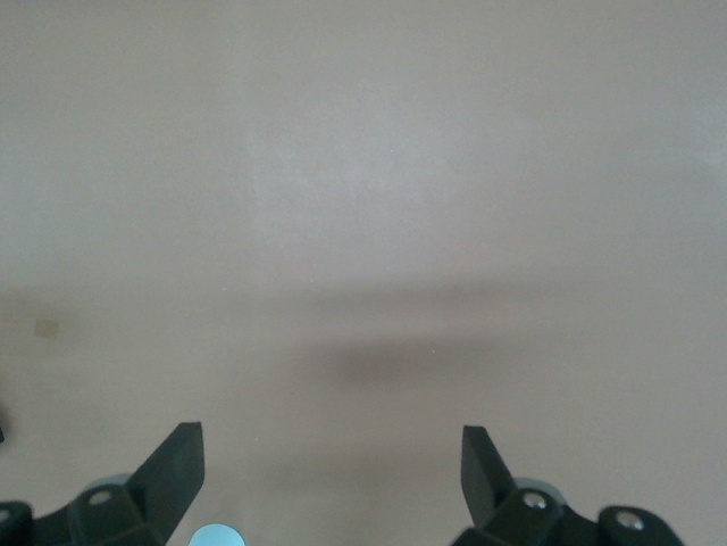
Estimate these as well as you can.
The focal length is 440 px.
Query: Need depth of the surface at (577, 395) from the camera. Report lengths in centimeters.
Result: 55.0 centimeters
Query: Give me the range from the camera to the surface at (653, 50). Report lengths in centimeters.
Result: 49.8 centimeters
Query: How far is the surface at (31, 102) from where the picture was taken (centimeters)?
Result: 52.1 centimeters
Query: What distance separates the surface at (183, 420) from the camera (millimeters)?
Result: 567 millimeters
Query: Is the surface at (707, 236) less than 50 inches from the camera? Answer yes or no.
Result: yes
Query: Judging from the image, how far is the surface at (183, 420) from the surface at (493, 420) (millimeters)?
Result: 399 millimeters
